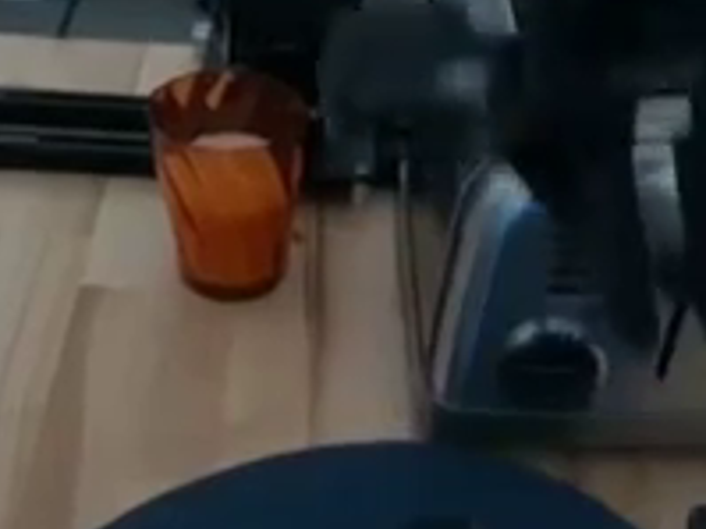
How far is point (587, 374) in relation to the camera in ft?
1.884

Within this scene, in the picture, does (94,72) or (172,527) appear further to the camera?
(94,72)

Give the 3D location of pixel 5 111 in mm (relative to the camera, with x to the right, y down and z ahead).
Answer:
(-238, -104, 850)

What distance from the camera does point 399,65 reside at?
302 millimetres

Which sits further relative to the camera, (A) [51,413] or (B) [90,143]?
(B) [90,143]

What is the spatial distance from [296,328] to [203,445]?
0.356ft

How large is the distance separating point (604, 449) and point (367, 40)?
1.260 ft

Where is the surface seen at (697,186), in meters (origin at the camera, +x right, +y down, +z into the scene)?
(0.101, -0.023, 0.331)

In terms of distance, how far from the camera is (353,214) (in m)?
0.791

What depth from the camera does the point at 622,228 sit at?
322 mm

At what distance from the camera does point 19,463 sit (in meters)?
0.603

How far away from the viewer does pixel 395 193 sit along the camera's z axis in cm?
81.3

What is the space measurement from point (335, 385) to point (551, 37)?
0.376m

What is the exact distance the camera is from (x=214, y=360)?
0.670 metres

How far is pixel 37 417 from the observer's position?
0.629 metres

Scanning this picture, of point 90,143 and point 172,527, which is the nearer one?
point 172,527

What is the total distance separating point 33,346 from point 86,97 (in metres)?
0.255

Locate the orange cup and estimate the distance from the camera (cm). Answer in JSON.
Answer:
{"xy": [225, 182], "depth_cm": 66.6}
